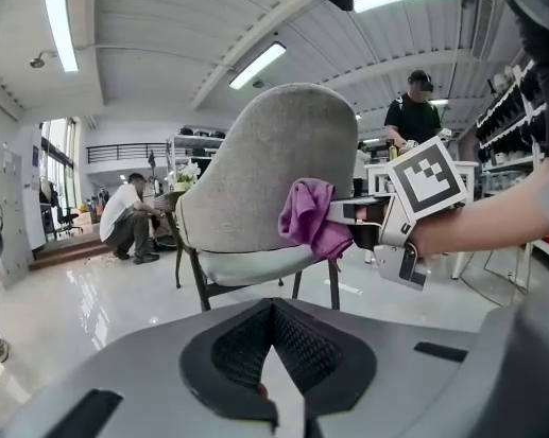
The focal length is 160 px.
**Question:** Say the depth of the cloth located at (309, 220). [mm] Format: JSON
**Answer:** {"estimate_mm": 226}

**Question:** Less than 6000 mm from the camera: is that where the surface at (191, 145) is? Format: JSON
**Answer:** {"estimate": true}

**Question:** The surface at (246, 122) — depth, in mm? Format: JSON
**Answer:** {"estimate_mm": 211}

**Question:** dist the surface at (364, 98) to the cloth located at (309, 220), in mm? Format: JSON
**Answer:** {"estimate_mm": 4902}

**Question:** Figure out whether the surface at (249, 109) or the surface at (152, 245) is nearer the camera. Format: JSON
**Answer:** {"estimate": "surface at (249, 109)"}

**Question:** nearer the camera? the surface at (261, 287) or the surface at (364, 98)
Format: JSON
**Answer:** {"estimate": "surface at (261, 287)"}

**Question:** I'd like the distance from the camera to the surface at (170, 296). [mm] Format: JSON
**Answer:** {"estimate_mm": 943}

